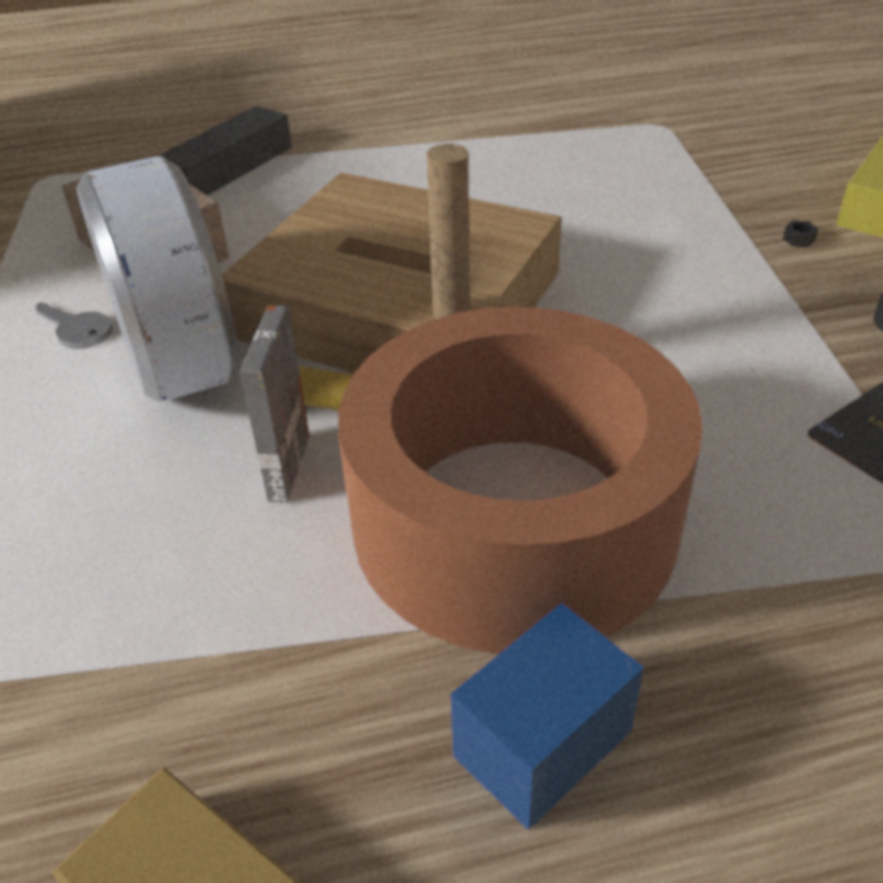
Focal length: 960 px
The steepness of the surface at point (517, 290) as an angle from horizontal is 89 deg.
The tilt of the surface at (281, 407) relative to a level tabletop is 90 deg.
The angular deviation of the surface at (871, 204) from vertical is 0 deg.
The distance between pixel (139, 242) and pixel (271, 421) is 75 millimetres.
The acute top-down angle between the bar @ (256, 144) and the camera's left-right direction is 55 deg.
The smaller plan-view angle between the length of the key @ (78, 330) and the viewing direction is 60 deg.
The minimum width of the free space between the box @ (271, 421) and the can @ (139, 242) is 19 millimetres.
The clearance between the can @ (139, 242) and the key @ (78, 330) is 15 millimetres.
